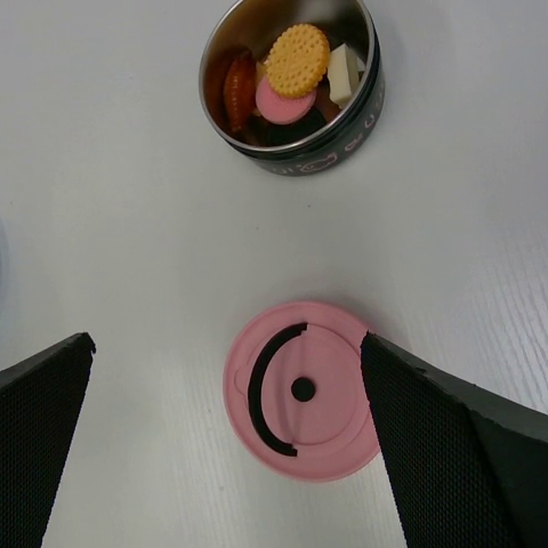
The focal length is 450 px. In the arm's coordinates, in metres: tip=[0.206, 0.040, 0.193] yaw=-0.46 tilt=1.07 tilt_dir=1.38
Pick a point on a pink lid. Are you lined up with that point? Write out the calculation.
Pink lid: pixel (296, 402)
Where the gripper would land if lowered straight down: (335, 339)
Gap right in the picture ≈ -0.028 m
Gap up in the picture ≈ -0.044 m
Picture right, in the arm's axes = (cos(yaw), sin(yaw)) = (cos(-0.46), sin(-0.46)) = (0.896, -0.444)
Picture up, in the arm's axes = (-sin(yaw), cos(yaw)) = (0.444, 0.896)
Move = gap right × picture right + gap up × picture up = -0.028 × (0.896, -0.444) + (-0.044) × (0.444, 0.896) = (-0.045, -0.027) m
Target = tip + move = (0.206, 0.040) + (-0.045, -0.027) = (0.161, 0.013) m
Distance to move = √((-0.045)² + (-0.027)²) = 0.052 m
Lined up (within 0.02 m)? 0.052 ≥ 0.02, so no
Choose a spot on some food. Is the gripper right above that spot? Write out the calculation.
Food: pixel (298, 57)
Where the gripper would land if lowered straight down: (335, 339)
Gap right in the picture ≈ -0.011 m
Gap up in the picture ≈ 0.190 m
Picture right, in the arm's axes = (cos(yaw), sin(yaw)) = (cos(-0.46), sin(-0.46)) = (0.896, -0.444)
Picture up, in the arm's axes = (-sin(yaw), cos(yaw)) = (0.444, 0.896)
Move = gap right × picture right + gap up × picture up = -0.011 × (0.896, -0.444) + 0.190 × (0.444, 0.896) = (0.075, 0.175) m
Target = tip + move = (0.206, 0.040) + (0.075, 0.175) = (0.281, 0.215) m
Distance to move = √(0.075² + 0.175²) = 0.190 m
Lined up (within 0.02 m)? 0.190 ≥ 0.02, so no
